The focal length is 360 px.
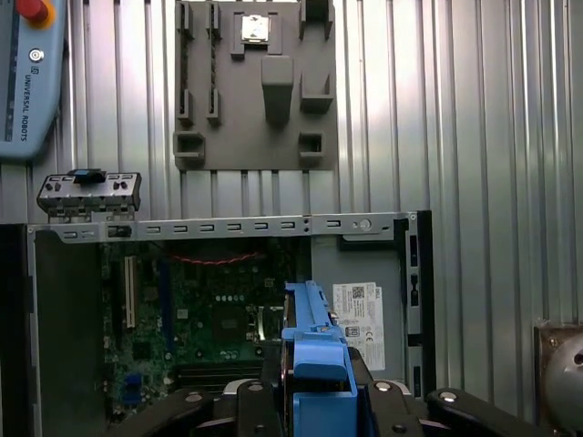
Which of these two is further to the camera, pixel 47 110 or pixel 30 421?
pixel 47 110

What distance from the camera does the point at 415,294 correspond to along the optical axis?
1.000ft

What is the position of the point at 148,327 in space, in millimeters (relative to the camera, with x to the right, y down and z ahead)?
(-179, 130, 447)

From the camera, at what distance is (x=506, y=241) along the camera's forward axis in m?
0.481

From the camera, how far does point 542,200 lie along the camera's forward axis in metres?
0.482

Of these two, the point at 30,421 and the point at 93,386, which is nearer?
the point at 30,421

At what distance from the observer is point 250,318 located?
450 mm

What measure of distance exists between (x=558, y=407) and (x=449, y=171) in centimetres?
32.8

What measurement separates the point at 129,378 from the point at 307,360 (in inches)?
16.37

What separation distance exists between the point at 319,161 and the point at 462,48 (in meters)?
0.249

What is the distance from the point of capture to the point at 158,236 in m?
0.294

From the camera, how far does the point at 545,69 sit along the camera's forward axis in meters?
0.484

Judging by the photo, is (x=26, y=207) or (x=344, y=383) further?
(x=26, y=207)

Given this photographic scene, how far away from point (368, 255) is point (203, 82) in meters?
0.311

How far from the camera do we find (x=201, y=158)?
445mm

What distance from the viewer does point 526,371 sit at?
481 mm

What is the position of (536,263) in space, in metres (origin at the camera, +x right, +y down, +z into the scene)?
(0.330, 0.054, 0.482)

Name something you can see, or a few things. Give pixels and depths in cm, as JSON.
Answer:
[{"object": "blue carrier", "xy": [314, 350], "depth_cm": 12.2}]
